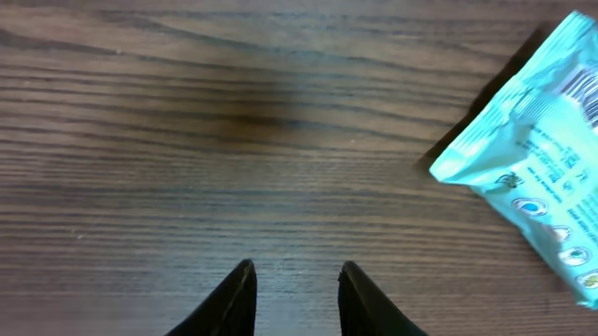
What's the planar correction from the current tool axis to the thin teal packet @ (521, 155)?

100 millimeters right and 20 millimeters up

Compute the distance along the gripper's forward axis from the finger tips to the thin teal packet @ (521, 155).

53 millimeters

